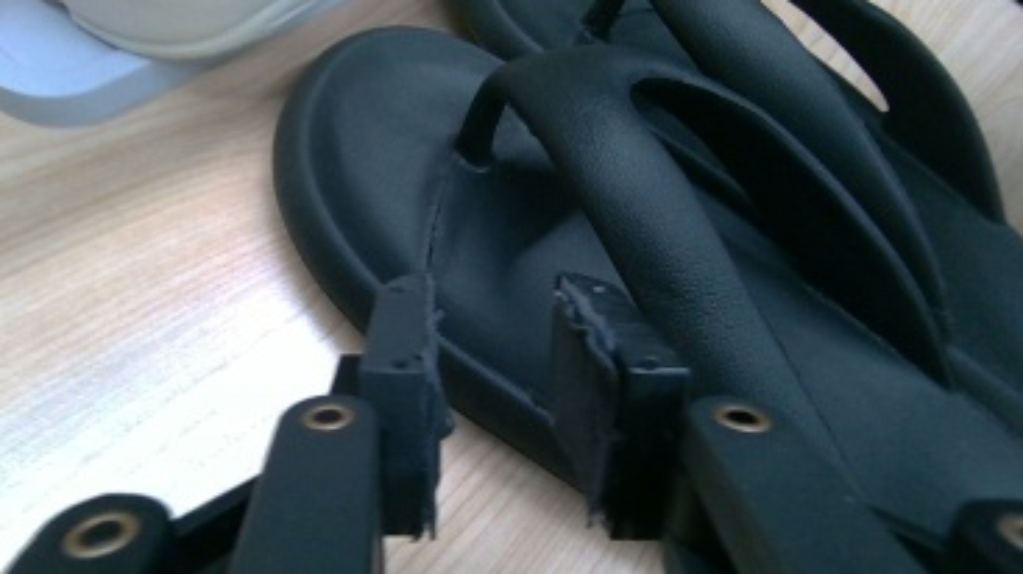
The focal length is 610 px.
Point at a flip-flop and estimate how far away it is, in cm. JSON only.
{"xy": [494, 199], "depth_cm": 18.5}
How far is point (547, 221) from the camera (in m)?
0.187
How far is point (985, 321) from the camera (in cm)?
21.1
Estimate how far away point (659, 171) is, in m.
0.142
